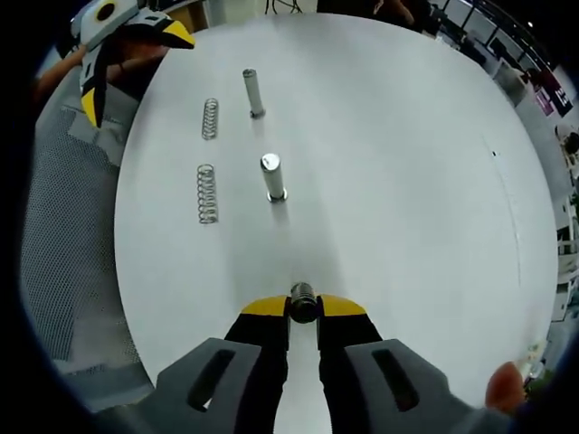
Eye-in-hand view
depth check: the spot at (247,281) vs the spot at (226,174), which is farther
the spot at (226,174)
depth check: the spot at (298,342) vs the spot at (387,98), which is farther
the spot at (387,98)
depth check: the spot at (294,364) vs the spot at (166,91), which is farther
the spot at (166,91)
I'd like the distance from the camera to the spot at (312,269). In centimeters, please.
14.3 centimetres
